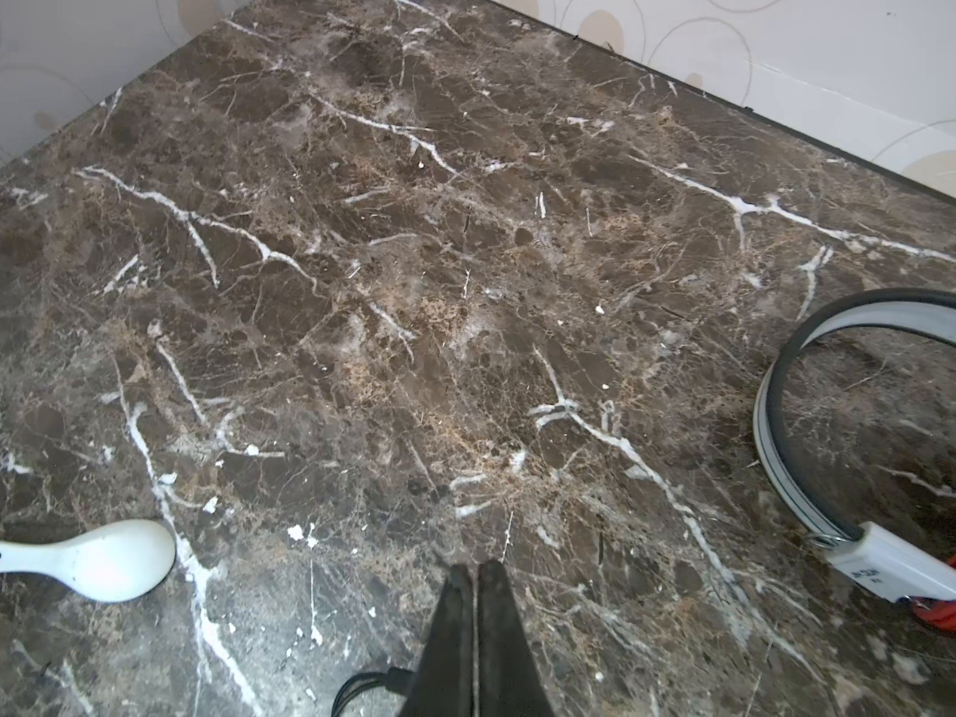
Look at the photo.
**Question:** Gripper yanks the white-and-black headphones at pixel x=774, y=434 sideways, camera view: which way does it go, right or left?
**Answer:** left

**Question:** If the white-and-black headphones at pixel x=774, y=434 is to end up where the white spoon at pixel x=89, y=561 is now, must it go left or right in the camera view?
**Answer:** left

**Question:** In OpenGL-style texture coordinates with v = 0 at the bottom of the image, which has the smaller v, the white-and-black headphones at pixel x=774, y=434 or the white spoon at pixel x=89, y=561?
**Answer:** the white spoon

